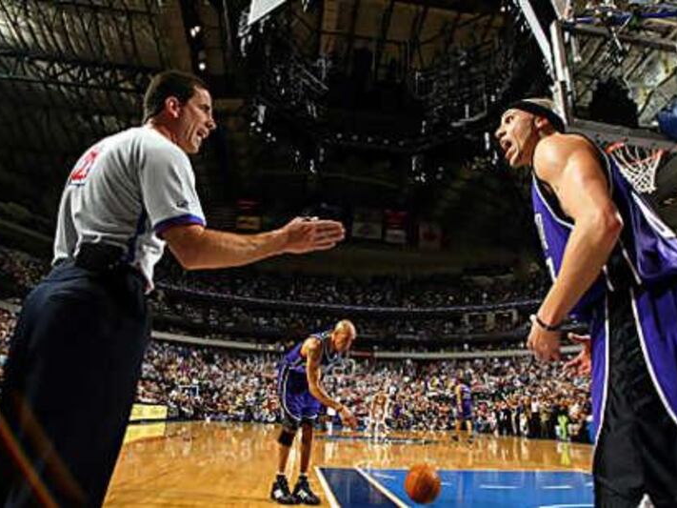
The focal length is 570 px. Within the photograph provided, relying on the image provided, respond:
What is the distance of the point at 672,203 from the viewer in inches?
1004

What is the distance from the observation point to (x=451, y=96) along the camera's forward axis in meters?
13.6

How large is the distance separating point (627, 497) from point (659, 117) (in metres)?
4.07

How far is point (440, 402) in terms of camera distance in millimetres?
24736

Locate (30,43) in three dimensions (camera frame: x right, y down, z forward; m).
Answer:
(-9.70, -6.64, 18.18)

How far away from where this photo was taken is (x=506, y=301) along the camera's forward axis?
34276mm

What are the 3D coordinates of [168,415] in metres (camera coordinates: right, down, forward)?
(-6.08, 5.74, 20.43)

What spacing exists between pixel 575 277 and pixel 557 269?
0.31 metres

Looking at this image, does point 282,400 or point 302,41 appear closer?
point 282,400

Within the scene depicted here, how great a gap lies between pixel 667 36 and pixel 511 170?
1866 cm

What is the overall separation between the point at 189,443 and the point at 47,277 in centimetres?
1164

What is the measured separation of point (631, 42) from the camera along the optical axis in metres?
4.33

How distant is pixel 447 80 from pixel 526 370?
17.8 m

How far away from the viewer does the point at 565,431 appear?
1739 cm

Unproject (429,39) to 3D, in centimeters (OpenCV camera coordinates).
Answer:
(252, -590, 1558)

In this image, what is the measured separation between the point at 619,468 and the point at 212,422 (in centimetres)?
2284

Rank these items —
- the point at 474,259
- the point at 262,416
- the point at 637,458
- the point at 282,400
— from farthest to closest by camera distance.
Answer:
the point at 474,259
the point at 262,416
the point at 282,400
the point at 637,458

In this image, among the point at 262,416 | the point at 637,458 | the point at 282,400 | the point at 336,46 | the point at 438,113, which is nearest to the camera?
the point at 637,458

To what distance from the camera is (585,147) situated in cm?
178

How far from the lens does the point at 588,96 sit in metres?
7.01

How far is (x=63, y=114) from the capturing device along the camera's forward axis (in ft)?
74.7

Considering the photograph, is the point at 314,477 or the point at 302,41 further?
the point at 302,41

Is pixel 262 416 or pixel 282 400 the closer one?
pixel 282 400
